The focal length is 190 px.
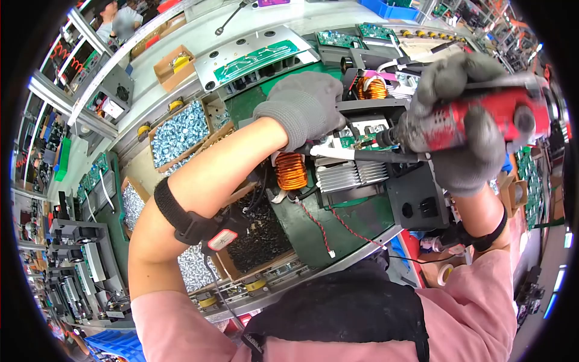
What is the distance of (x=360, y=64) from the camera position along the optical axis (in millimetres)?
256

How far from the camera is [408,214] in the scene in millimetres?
306

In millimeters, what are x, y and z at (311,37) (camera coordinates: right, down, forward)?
(55, -473, 454)

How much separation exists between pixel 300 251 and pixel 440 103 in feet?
1.067

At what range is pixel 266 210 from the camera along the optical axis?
1.439 ft

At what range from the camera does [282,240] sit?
1.361 feet

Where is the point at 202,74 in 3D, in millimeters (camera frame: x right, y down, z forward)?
(-224, -266, 350)

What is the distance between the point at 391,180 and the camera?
36.6 centimetres

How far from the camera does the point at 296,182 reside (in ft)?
0.958

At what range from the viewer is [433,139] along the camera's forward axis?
109 mm

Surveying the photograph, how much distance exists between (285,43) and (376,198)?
0.430 metres

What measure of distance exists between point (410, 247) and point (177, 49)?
1.413 metres

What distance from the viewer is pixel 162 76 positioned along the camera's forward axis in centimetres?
42.0

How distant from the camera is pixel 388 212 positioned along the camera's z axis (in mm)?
359

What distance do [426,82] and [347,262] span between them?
1.122 ft

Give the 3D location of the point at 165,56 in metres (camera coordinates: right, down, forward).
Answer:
(-0.475, -0.470, 0.432)

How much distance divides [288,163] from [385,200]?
229mm
